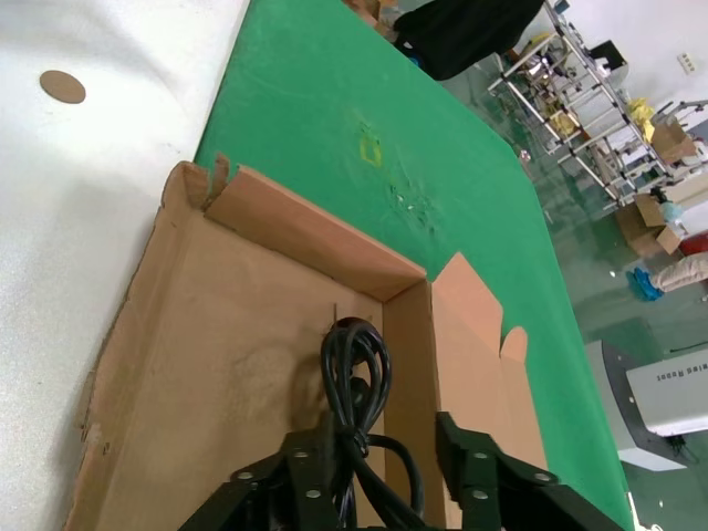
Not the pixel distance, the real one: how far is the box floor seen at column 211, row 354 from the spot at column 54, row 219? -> 11.7 cm
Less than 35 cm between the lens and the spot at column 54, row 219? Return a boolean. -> true
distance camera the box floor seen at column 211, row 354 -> 26.0 cm
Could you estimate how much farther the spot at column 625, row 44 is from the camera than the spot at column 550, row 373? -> 387.4 cm
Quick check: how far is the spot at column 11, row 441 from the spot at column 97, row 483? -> 4.7 cm
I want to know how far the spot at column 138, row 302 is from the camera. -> 21.1 cm
